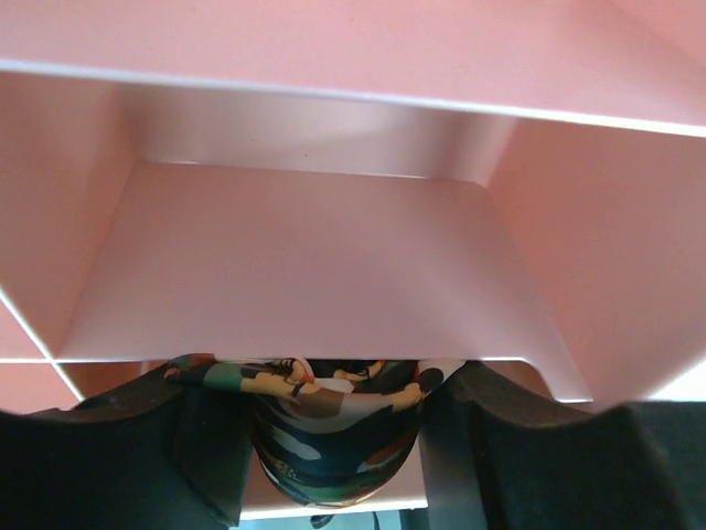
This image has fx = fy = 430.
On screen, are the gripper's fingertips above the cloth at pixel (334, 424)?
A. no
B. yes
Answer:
B
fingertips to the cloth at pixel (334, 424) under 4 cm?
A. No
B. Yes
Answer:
A
